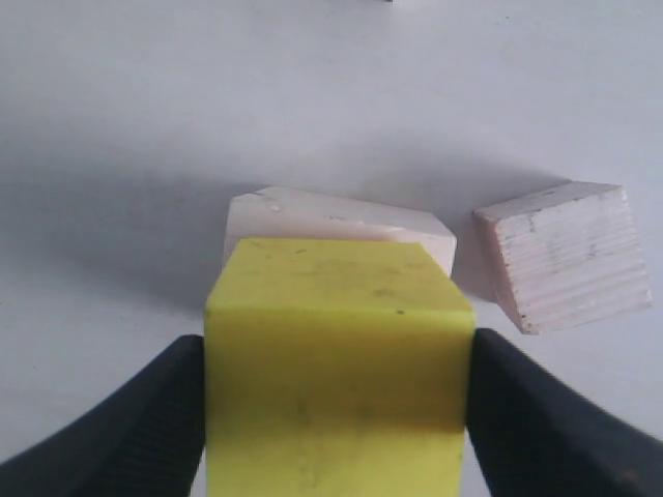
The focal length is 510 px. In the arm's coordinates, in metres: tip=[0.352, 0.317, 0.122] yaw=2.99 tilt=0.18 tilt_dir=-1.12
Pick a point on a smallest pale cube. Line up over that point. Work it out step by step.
Smallest pale cube: pixel (563, 251)
Where the gripper would land: (336, 370)
Error right in the image ≈ 0.081 m
Error up in the image ≈ 0.009 m
Image right, in the arm's axes = (cos(yaw), sin(yaw)) = (cos(2.99), sin(2.99)) = (-0.989, 0.151)
Image up, in the arm's axes = (-sin(yaw), cos(yaw)) = (-0.151, -0.989)
Move = error right × image right + error up × image up = 0.081 × (-0.989, 0.151) + 0.009 × (-0.151, -0.989) = (-0.081, 0.003) m
New position = tip + move = (0.352, 0.317) + (-0.081, 0.003) = (0.271, 0.320) m
Length of the move = √((-0.081)² + 0.003²) = 0.081 m
Lined up already (within 0.02 m)? 0.081 ≥ 0.02, so no
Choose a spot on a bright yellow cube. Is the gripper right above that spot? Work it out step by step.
Bright yellow cube: pixel (339, 341)
Where the gripper would land: (336, 370)
Error right in the image ≈ 0.001 m
Error up in the image ≈ 0.013 m
Image right, in the arm's axes = (cos(yaw), sin(yaw)) = (cos(2.99), sin(2.99)) = (-0.989, 0.151)
Image up, in the arm's axes = (-sin(yaw), cos(yaw)) = (-0.151, -0.989)
Move = error right × image right + error up × image up = 0.001 × (-0.989, 0.151) + 0.013 × (-0.151, -0.989) = (-0.003, -0.013) m
New position = tip + move = (0.352, 0.317) + (-0.003, -0.013) = (0.349, 0.304) m
Length of the move = √((-0.003)² + (-0.013)²) = 0.013 m
Lined up (within 0.02 m)? 0.013 < 0.02, so yes
